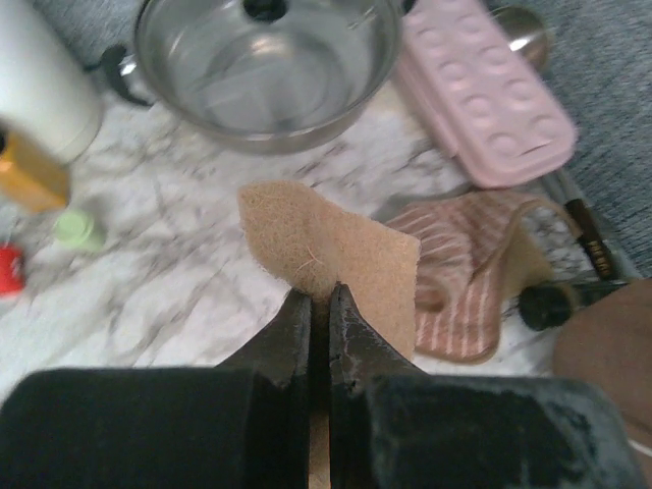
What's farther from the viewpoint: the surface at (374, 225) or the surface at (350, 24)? My answer is the surface at (350, 24).
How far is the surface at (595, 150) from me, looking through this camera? 17.6 in or so.
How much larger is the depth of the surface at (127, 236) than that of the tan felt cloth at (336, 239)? That's about 9.7 in.
